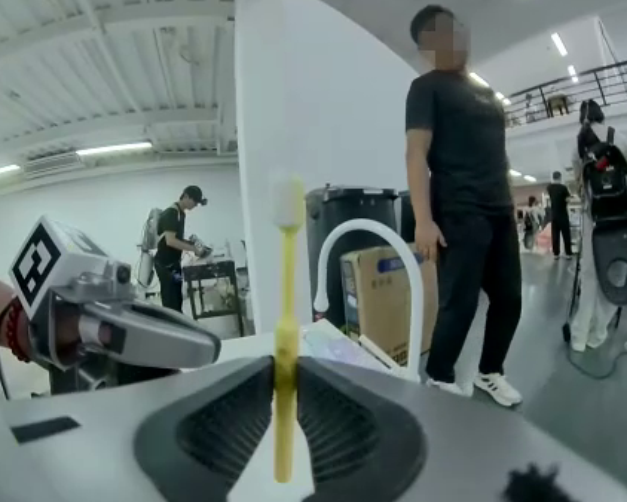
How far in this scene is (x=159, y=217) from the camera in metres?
1.57

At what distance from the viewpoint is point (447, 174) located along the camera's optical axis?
70.6 centimetres

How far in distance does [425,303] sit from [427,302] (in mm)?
14

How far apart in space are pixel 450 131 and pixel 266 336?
91.1cm

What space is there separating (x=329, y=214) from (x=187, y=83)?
209.3cm

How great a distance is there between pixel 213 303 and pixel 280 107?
1.90 m

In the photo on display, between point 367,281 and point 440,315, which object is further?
point 367,281

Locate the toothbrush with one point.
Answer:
(287,294)

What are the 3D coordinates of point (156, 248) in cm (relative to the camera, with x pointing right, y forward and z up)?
(-133.7, 165.3, 1.3)

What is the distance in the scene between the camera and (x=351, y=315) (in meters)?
1.06

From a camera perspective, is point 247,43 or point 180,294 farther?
point 180,294

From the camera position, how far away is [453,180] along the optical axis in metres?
0.69

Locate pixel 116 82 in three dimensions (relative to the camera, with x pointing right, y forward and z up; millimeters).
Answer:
(-1836, 1343, 1620)

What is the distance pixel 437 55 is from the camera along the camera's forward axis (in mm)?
645

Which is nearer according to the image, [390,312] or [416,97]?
[416,97]

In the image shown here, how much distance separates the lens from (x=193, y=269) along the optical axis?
174.1cm

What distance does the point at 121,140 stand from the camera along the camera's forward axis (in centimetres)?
204.7

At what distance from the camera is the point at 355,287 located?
3.254ft
